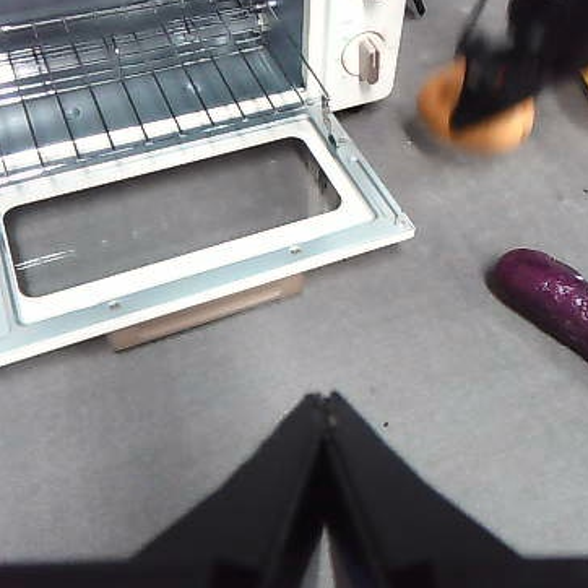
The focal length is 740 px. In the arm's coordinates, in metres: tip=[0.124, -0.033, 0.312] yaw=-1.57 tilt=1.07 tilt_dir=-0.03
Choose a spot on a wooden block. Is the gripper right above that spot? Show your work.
Wooden block: at (153, 330)
Spot straight below the gripper: below the picture
Gap right in the picture ≈ -0.099 m
Gap up in the picture ≈ 0.229 m
Picture right, in the arm's axes = (cos(yaw), sin(yaw)) = (cos(-1.57), sin(-1.57)) = (0.001, -1.000)
Picture up, in the arm's axes = (-sin(yaw), cos(yaw)) = (1.000, 0.001)
Move = gap right × picture right + gap up × picture up = -0.099 × (0.001, -1.000) + 0.229 × (1.000, 0.001) = (0.229, 0.099) m
Target = tip + move = (0.124, -0.033) + (0.229, 0.099) = (0.353, 0.066) m
Length of the move = √(0.229² + 0.099²) = 0.249 m
Lined up (within 0.02 m)? 0.249 ≥ 0.02, so no
